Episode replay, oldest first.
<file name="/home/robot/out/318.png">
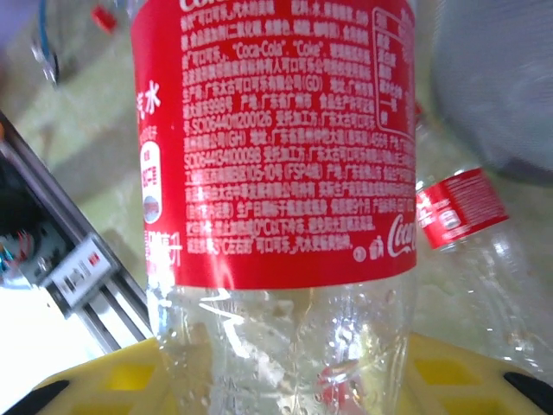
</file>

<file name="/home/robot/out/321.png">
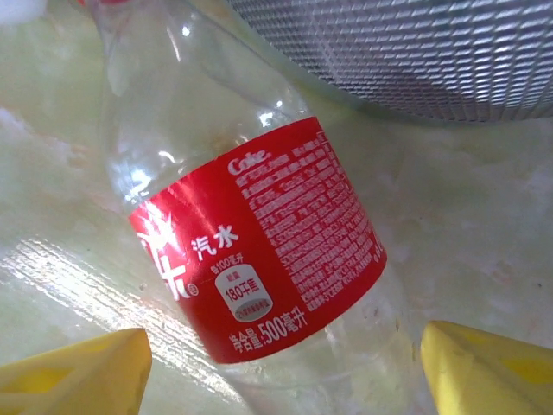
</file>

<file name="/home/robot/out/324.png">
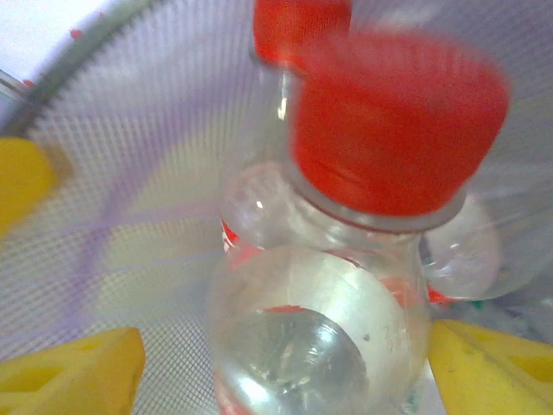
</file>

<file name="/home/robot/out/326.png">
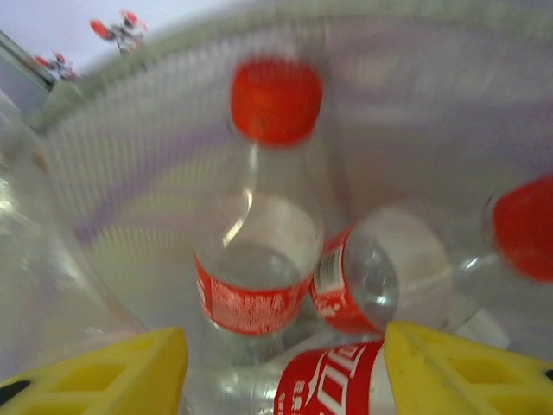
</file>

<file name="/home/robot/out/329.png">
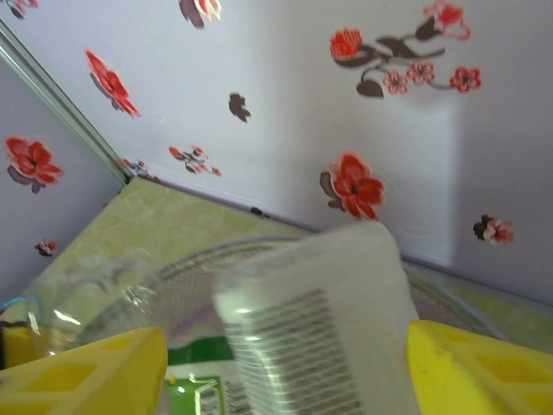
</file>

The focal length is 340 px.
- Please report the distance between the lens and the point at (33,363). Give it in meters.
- 0.071 m
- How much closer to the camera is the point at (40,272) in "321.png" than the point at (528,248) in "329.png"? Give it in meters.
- 0.206 m
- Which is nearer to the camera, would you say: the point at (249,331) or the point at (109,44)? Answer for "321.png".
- the point at (249,331)
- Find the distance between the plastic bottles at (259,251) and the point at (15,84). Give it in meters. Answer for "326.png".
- 0.720 m
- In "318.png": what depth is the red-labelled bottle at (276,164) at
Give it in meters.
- 0.056 m
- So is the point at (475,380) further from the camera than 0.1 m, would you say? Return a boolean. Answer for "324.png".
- false
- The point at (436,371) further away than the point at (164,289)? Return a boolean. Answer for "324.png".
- false
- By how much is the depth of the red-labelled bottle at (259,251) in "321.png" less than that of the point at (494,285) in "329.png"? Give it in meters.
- 0.333 m
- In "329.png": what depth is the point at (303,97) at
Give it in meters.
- 0.349 m
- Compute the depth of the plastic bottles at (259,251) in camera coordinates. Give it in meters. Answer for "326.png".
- 0.140 m
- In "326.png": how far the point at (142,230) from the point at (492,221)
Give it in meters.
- 0.149 m
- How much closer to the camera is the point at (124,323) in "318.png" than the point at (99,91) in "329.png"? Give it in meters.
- 0.201 m
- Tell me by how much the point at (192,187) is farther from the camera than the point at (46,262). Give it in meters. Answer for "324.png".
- 0.036 m
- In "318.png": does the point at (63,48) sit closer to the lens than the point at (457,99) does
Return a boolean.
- false
